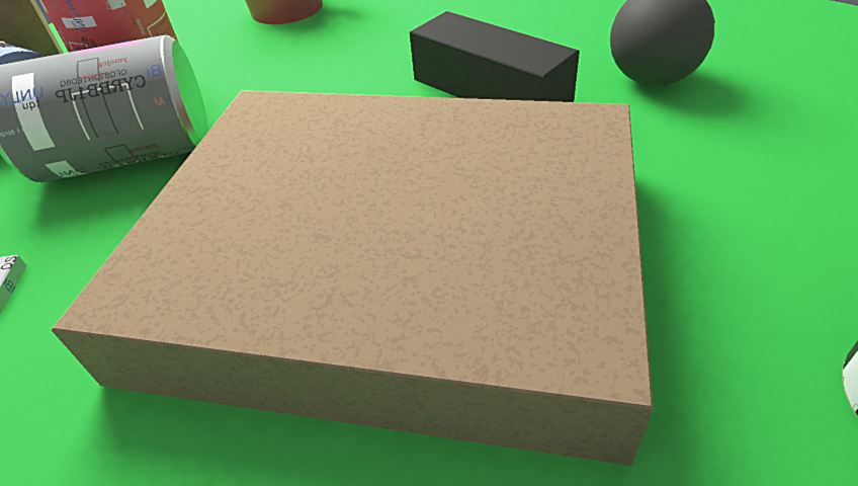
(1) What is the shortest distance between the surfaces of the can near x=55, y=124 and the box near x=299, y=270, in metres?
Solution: 0.026
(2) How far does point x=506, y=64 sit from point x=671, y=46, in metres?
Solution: 0.104
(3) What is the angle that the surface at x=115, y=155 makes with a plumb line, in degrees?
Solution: 24
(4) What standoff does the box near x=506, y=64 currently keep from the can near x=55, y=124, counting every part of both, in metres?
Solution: 0.154
